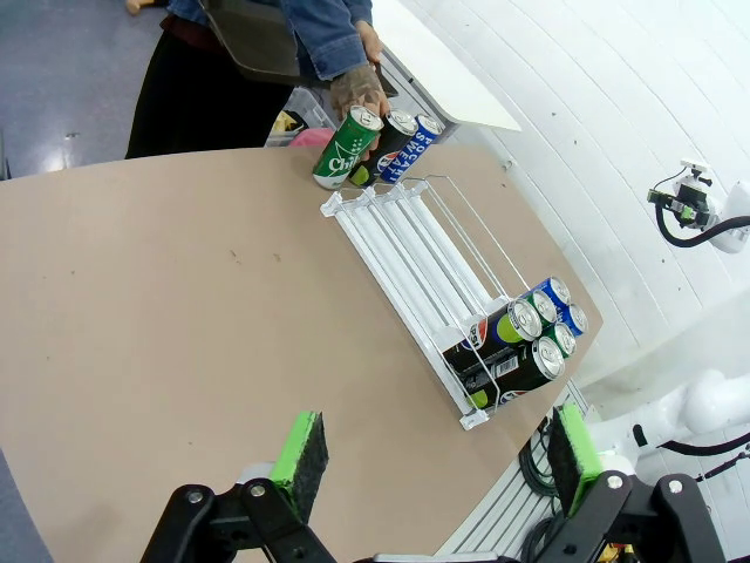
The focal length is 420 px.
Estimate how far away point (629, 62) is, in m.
1.467
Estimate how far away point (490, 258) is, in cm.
81.1
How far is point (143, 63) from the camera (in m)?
1.760
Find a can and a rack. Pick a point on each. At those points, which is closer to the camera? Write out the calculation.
Can: at (360, 128), depth ≈ 54.4 cm
Rack: at (441, 286), depth ≈ 65.9 cm
Comparison: 54.4 < 65.9
Closer: can
